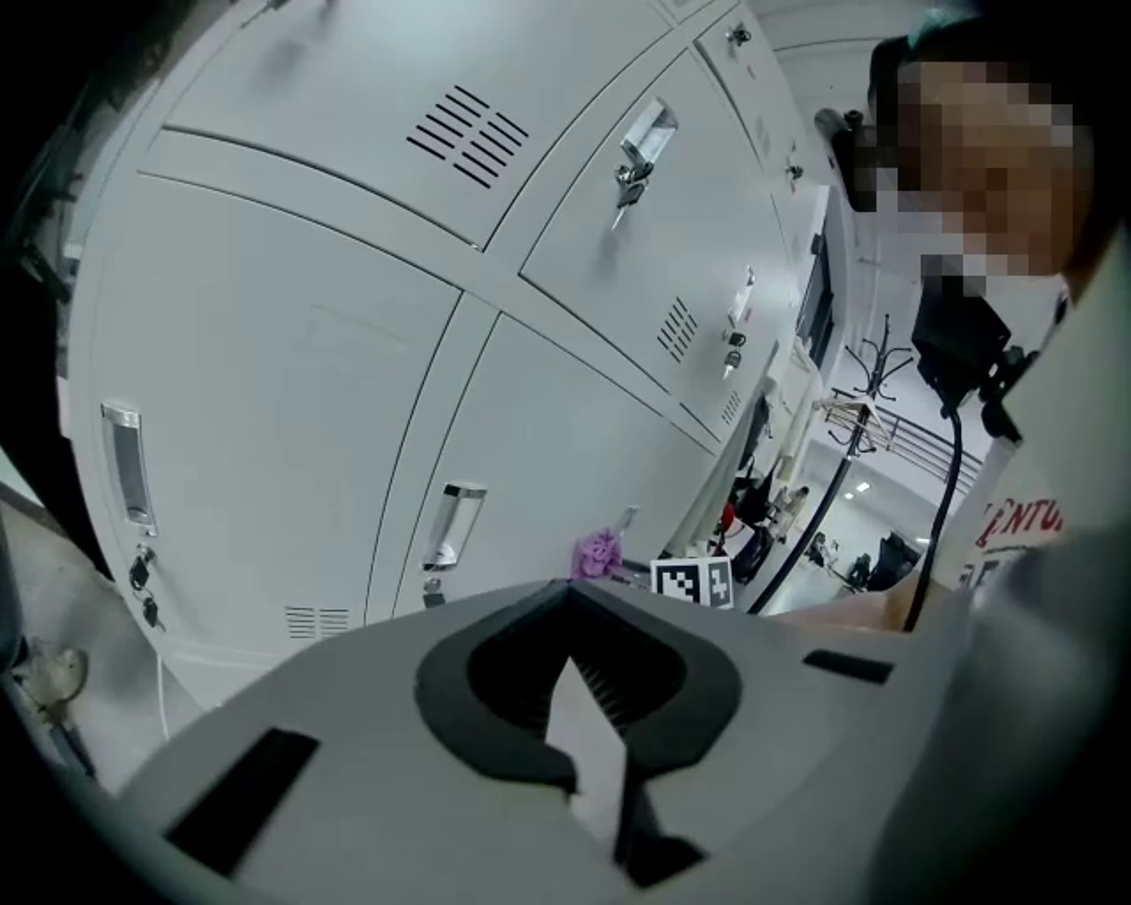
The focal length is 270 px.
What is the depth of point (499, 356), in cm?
19.9
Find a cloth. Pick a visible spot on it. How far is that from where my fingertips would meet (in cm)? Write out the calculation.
Where the fingertips would meet: pixel (585, 573), depth ≈ 11.0 cm
Cloth: pixel (594, 555), depth ≈ 36.7 cm
Forward = object depth - fingertip depth = 36.7 - 11.0 = 25.7 cm
Right of the fingertips ≈ 3.1 cm
Down from the fingertips ≈ 9.7 cm
Total distance = sqrt(forward^2 + right^2 + down^2) = sqrt(25.7^2 + 3.1^2 + 9.7^2) = 27.6 cm
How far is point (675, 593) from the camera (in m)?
0.265
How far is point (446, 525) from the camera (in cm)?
23.6
